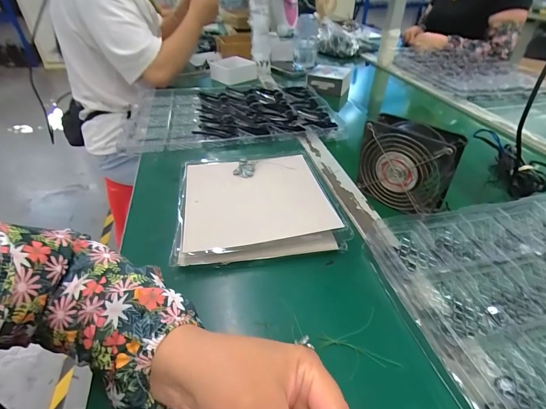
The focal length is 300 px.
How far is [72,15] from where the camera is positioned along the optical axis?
773 mm

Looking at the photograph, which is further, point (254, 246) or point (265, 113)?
point (265, 113)

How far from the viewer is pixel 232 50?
122.7cm

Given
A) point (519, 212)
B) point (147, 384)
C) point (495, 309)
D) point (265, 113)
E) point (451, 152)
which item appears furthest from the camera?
point (265, 113)

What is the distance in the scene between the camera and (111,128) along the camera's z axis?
96.0 centimetres

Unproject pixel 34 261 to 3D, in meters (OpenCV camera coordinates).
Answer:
(-0.181, 0.043, 0.228)

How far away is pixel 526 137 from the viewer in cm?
61.8

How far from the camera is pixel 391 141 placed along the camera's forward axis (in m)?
0.405

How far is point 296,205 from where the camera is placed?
446 millimetres

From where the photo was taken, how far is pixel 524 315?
0.288 m

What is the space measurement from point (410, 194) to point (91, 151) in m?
1.025

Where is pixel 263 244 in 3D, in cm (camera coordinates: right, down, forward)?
(-1.0, 4.6, 34.2)

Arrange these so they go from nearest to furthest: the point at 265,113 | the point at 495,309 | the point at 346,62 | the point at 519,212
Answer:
the point at 495,309, the point at 519,212, the point at 265,113, the point at 346,62

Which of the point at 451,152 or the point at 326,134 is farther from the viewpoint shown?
the point at 326,134

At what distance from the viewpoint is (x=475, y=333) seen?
0.878 ft

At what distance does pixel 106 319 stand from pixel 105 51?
0.838 meters

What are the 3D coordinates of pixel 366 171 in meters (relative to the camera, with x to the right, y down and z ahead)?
(0.142, -0.051, 0.458)

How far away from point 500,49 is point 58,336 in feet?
5.559

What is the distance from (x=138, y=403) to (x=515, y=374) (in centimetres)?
28.5

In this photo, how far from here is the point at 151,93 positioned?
83.0 centimetres

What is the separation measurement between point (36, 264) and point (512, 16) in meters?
1.760

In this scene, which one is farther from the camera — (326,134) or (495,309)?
(326,134)

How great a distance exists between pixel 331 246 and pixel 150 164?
1.230ft
